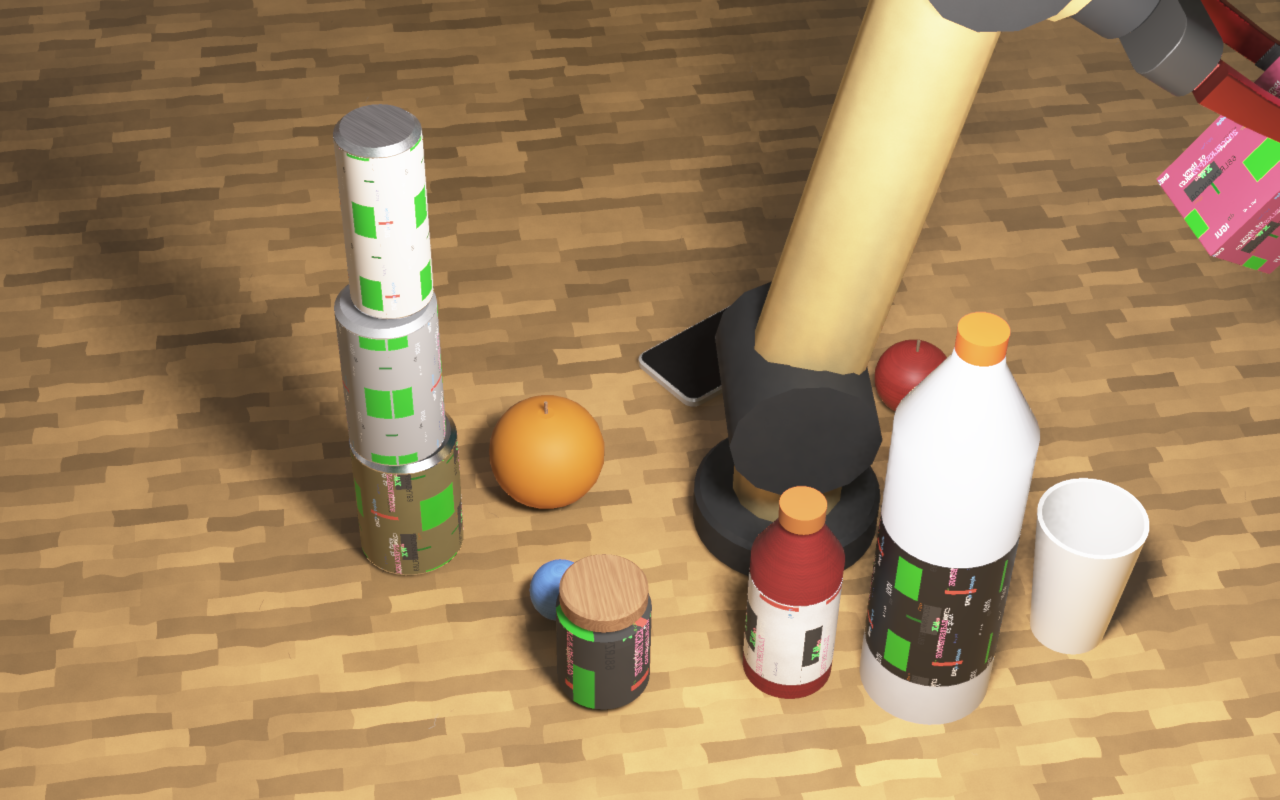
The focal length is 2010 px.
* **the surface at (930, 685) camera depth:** 131 centimeters.
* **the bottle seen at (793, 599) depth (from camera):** 128 centimeters.
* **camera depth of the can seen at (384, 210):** 121 centimeters.
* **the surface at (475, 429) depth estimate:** 154 centimeters.
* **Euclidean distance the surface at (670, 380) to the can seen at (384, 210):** 41 centimeters.
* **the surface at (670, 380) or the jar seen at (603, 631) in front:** The jar seen at (603, 631).
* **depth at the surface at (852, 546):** 142 centimeters.
